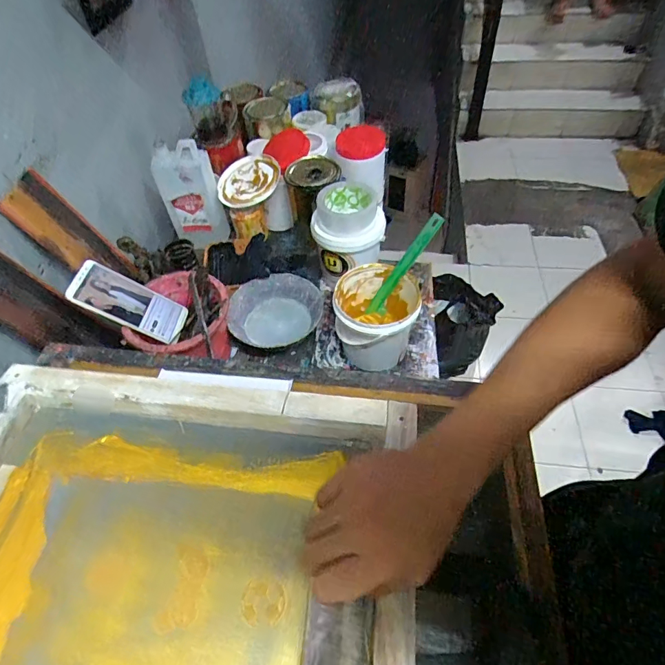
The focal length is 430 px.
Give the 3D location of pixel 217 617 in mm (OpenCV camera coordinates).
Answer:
(-99, 244, 372)

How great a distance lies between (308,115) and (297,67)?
12.1 cm

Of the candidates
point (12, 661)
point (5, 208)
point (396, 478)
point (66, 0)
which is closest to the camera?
point (396, 478)

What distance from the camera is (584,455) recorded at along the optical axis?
138.4 centimetres

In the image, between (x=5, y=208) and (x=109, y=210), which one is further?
(x=109, y=210)

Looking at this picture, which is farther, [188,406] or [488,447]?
[188,406]

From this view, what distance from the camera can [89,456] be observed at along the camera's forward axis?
0.459 metres

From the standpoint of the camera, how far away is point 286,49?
0.988 metres

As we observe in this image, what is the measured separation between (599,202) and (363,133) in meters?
1.824

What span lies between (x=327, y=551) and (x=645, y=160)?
105.33 inches

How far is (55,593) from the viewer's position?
384 millimetres

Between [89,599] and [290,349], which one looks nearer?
[89,599]

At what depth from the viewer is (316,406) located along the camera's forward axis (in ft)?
1.483

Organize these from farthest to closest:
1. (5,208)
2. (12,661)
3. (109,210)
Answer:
(109,210), (5,208), (12,661)

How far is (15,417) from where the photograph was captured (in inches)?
18.45

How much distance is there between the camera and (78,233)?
68.6 centimetres

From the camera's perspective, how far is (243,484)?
0.439m

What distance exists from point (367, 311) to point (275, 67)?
0.747m

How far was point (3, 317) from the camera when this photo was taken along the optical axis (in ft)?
1.841

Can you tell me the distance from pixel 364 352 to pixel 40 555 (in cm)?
47.5

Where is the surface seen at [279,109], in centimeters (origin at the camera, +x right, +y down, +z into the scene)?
(-11.8, -49.9, 96.8)

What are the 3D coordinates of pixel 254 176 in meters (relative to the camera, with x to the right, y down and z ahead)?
(-0.154, -0.306, 0.849)

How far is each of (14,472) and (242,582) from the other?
27.5 centimetres
